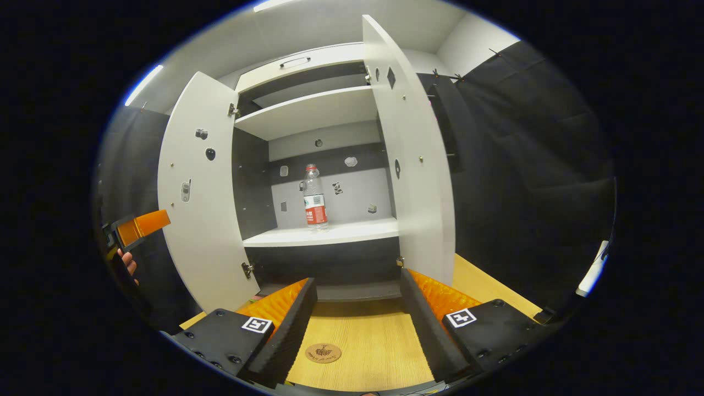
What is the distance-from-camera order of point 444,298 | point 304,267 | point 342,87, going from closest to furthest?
point 444,298 < point 342,87 < point 304,267

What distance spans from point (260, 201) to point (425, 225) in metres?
0.566

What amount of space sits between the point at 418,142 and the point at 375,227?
32.9cm

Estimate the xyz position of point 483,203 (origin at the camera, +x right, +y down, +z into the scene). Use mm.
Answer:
(702, 7, 756)

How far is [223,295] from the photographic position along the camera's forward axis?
283 millimetres

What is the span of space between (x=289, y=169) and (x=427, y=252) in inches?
24.12

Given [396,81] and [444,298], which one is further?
[396,81]

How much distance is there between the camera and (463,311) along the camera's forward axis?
0.062 metres

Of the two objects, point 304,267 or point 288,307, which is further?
point 304,267

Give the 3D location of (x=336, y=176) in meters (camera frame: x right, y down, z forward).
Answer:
(-0.060, -0.110, 0.649)

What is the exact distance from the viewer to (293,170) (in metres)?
0.654

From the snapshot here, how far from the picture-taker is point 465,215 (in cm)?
77.8

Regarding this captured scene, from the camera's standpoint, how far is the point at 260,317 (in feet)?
0.241

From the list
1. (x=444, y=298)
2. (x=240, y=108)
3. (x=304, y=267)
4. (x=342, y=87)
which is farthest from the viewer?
(x=304, y=267)

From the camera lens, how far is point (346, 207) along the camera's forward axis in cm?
65.6

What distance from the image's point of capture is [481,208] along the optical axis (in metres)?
0.759

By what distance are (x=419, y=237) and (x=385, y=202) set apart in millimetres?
422

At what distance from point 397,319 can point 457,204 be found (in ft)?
2.194

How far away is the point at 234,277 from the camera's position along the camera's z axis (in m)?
0.349

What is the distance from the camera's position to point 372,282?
470 mm

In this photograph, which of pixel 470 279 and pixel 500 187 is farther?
pixel 500 187

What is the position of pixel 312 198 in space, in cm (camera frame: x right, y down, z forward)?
(-11.5, -1.4, 48.5)

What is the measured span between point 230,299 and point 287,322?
41.3 centimetres
